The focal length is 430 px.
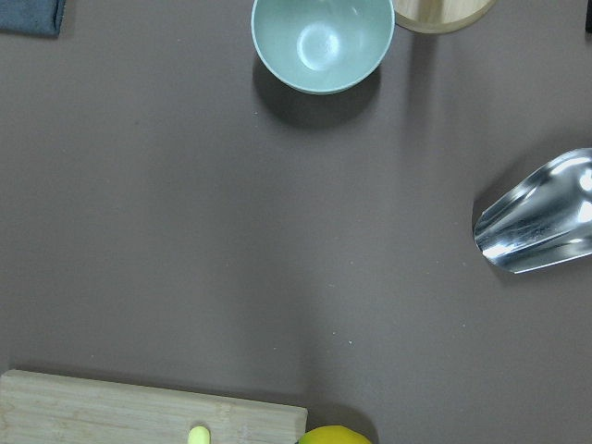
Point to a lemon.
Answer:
[334,435]

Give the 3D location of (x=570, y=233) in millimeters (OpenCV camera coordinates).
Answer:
(264, 12, 412)

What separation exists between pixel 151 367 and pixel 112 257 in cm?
12.6

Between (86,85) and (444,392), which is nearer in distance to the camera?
(444,392)

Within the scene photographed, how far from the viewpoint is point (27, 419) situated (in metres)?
0.450

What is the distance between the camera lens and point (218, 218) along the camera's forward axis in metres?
0.458

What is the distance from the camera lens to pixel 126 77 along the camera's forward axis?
468 millimetres

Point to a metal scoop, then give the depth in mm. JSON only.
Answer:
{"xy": [542, 217], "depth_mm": 415}

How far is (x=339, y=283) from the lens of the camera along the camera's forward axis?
0.448 m

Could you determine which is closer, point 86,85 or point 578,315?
point 578,315

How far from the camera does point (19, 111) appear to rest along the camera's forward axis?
1.559 feet

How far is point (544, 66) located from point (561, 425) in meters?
0.367

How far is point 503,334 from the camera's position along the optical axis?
1.433 ft

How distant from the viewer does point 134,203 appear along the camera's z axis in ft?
1.524

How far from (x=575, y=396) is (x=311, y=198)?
1.101 feet

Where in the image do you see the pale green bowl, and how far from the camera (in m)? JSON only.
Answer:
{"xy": [323, 42], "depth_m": 0.449}

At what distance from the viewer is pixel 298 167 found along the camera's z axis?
17.88 inches

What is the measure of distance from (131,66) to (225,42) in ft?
0.348

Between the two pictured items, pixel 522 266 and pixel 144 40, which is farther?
pixel 144 40

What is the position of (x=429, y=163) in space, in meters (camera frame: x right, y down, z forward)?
(0.138, -0.060, 0.446)
